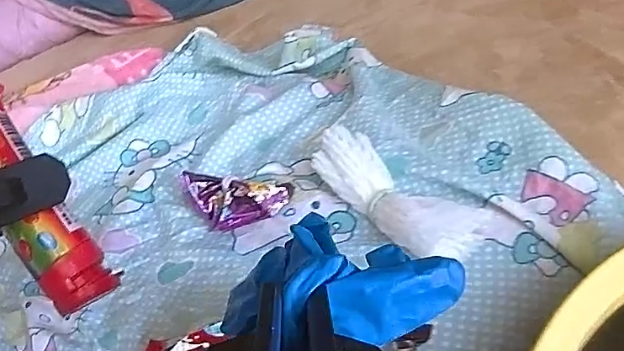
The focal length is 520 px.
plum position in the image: No plum in this image.
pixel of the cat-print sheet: column 163, row 143
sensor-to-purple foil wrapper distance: 38 cm.
